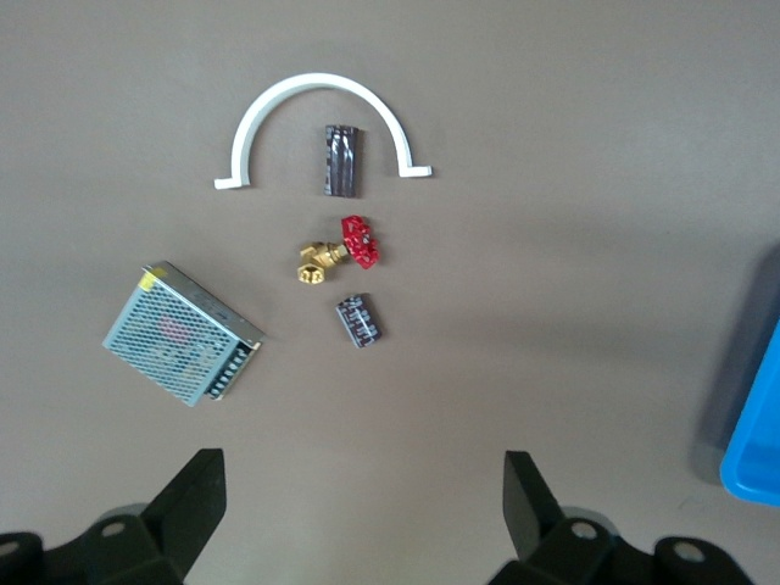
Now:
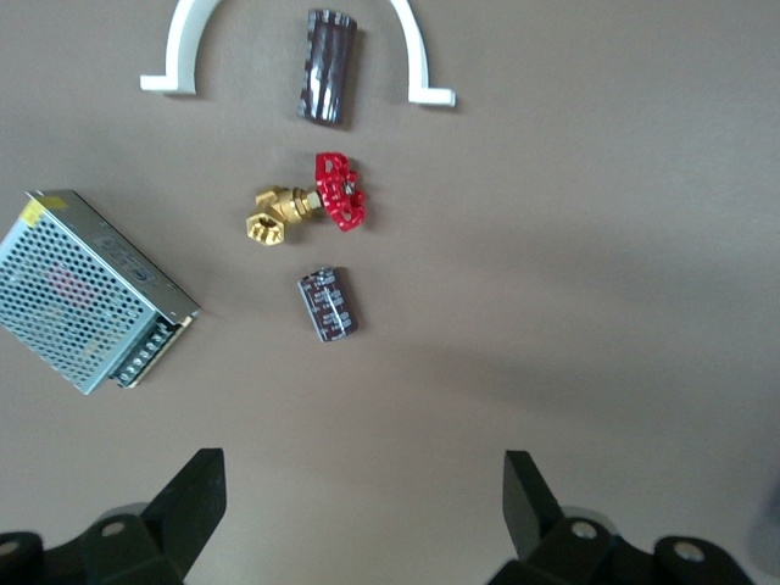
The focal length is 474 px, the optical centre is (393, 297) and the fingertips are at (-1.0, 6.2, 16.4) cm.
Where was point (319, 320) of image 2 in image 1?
[354, 332]
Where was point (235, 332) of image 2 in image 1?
[293, 349]
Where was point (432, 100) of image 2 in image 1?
[415, 174]
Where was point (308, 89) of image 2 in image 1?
[331, 176]
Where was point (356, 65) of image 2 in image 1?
[360, 154]
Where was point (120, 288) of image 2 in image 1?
[211, 326]
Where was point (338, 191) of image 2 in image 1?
[359, 243]
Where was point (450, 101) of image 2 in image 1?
[428, 173]
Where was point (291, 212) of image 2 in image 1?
[328, 260]
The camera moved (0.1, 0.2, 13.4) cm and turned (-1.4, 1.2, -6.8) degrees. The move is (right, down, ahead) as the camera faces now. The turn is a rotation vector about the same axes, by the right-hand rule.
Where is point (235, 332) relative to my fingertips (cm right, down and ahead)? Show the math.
In image 1: (293, 349)
Lens distortion: small
Without the rotation = (293, 349) rotated by (1.4, -1.2, 6.8) degrees = (278, 325)
Parallax in x = 278 − 235 = 43 px
Pixels from centre = 278 − 393 = -115 px
Depth = (focal length × move right − pixels from centre × move ahead) ÷ parallax = (474 × 0.1 − (-115) × 13.4) ÷ 43 = (47.4 − (-1541)) ÷ 43 = 1588.4 ÷ 43 = 36.9 cm
Right of the camera = (x − centre x) × depth ÷ focal length = (235 − 393) × 36.9 ÷ 474 = -12.3 cm
Down from the camera = (y − centre y) × depth ÷ focal length = (332 − 297) × 36.9 ÷ 474 = 2.7 cm
Offset = (right, down, depth) − fingertips = (-12.3, 2.7, 36.9) − (-1.0, 6.2, 16.4) = (-11.3, -3.5, 20.5) cm
Would the fingertips close on that exact spot? no
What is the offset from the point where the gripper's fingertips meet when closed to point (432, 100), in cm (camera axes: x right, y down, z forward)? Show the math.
In image 1: (415, 174)
Lens distortion: small
Without the rotation = (415, 174) rotated by (1.4, -1.2, 6.8) degrees = (420, 165)
Parallax in y = 165 − 100 = 65 px
Pixels from centre = 165 − 297 = -132 px
Depth = (focal length × move down − pixels from centre × move ahead) ÷ parallax = (474 × 0.2 − (-132) × 13.4) ÷ 65 = (94.8 − (-1768.8)) ÷ 65 = 1863.6 ÷ 65 = 28.7 cm
Right of the camera = (x − centre x) × depth ÷ focal length = (432 − 393) × 28.7 ÷ 474 = 2.4 cm
Down from the camera = (y − centre y) × depth ÷ focal length = (100 − 297) × 28.7 ÷ 474 = -11.9 cm
Offset = (right, down, depth) − fingertips = (2.4, -11.9, 28.7) − (-1.0, 6.2, 16.4) = (3.4, -18.1, 12.3) cm
Would the fingertips close on that exact spot? no
